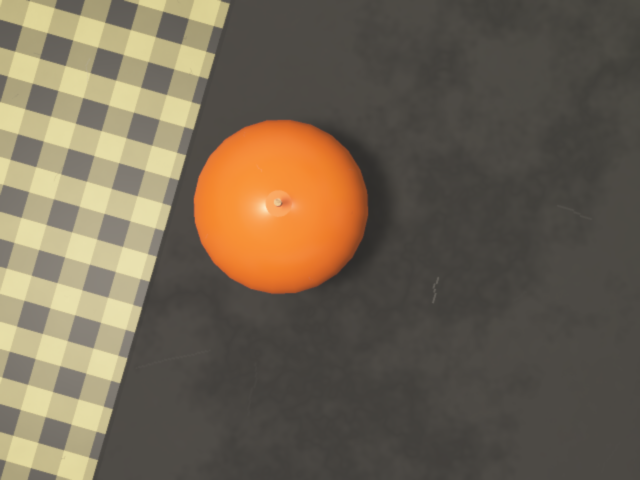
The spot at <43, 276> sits 1.111 meters from the camera.
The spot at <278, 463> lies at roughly 0.472 meters from the camera.
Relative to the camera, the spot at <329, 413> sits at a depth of 0.472 meters.
